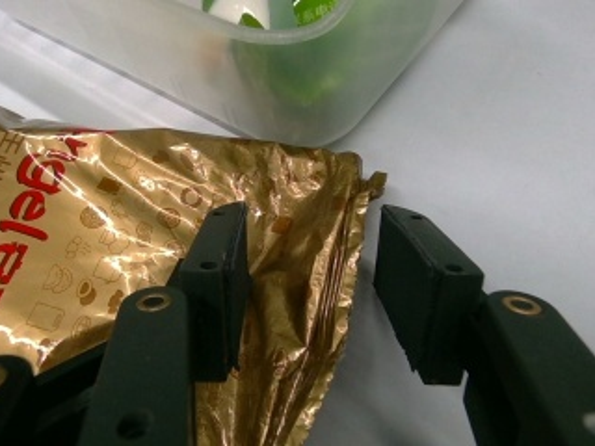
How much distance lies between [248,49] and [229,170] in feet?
0.10

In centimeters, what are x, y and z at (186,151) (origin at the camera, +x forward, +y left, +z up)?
(10.3, 2.9, 1.9)

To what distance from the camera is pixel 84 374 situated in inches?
2.44

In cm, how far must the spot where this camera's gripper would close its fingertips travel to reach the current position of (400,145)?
5.0

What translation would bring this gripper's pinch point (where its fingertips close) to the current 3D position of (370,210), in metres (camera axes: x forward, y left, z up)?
(0.007, -0.018, 0.010)

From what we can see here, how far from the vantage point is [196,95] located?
0.14 metres

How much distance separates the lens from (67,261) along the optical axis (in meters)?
0.09

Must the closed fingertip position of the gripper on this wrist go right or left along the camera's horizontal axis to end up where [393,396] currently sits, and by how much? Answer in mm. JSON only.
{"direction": "right", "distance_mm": 19}

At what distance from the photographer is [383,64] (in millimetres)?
123

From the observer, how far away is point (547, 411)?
49 mm

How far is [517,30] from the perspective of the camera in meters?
0.16

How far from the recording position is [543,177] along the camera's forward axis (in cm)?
12.5

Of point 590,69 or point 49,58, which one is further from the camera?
point 49,58

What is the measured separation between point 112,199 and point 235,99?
46 millimetres

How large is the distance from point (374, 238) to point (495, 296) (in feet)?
0.13

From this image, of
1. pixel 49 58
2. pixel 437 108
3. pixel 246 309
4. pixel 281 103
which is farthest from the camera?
pixel 49 58

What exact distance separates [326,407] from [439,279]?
48mm

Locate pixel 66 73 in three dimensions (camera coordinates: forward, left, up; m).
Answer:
(0.178, 0.106, 0.068)

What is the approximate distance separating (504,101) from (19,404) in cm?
15.5

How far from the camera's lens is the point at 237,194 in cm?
10.2

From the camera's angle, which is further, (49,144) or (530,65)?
(530,65)

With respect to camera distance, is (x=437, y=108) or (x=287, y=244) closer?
(x=287, y=244)

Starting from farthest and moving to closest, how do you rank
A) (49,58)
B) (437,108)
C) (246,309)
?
(49,58), (437,108), (246,309)

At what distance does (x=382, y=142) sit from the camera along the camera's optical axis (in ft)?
0.45

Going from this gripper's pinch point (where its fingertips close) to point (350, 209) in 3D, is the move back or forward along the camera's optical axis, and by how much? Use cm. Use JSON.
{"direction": "back", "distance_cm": 1.7}

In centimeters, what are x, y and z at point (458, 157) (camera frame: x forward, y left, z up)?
(13.2, -5.1, 2.1)

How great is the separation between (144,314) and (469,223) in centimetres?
9.4
